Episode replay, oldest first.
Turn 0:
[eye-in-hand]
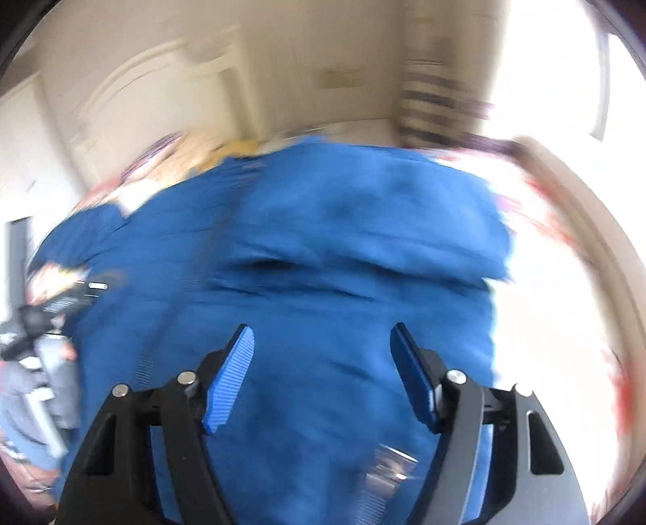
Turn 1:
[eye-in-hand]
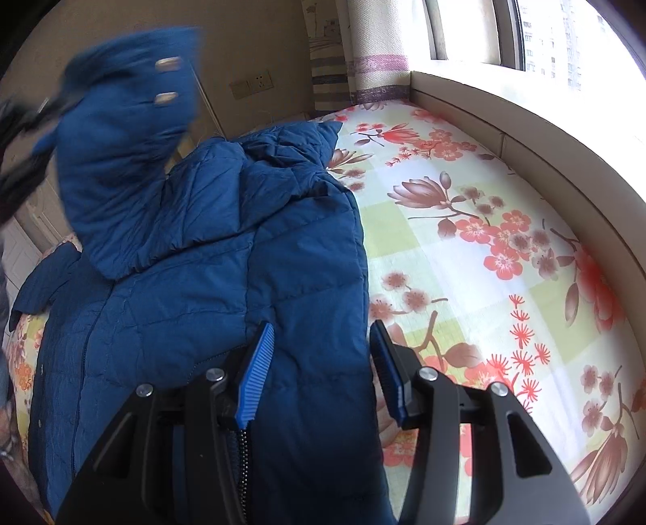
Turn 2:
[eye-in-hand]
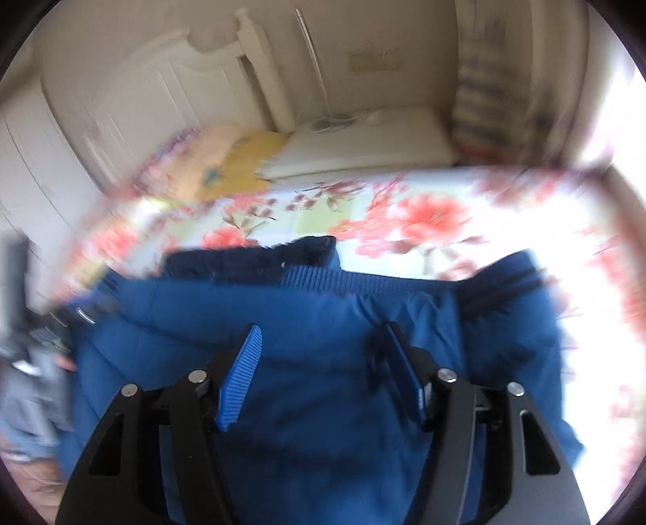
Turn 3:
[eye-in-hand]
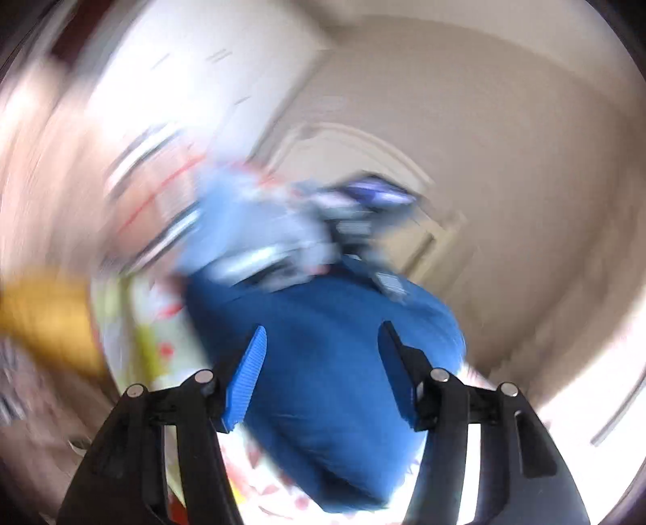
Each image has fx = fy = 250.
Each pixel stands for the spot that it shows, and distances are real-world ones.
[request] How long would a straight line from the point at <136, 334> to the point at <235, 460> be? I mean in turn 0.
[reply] 13.5 cm
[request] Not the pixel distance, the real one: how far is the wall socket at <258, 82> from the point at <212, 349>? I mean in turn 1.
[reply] 106.7 cm
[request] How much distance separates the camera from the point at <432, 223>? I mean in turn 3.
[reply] 125.2 cm
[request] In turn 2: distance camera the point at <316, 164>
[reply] 65.9 cm
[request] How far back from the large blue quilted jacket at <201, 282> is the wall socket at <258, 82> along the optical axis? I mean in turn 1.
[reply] 64.5 cm
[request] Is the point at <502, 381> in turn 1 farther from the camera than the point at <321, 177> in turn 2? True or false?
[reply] false
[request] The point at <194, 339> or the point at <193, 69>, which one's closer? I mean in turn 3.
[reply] the point at <194, 339>
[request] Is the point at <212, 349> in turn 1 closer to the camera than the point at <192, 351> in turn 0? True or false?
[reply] true
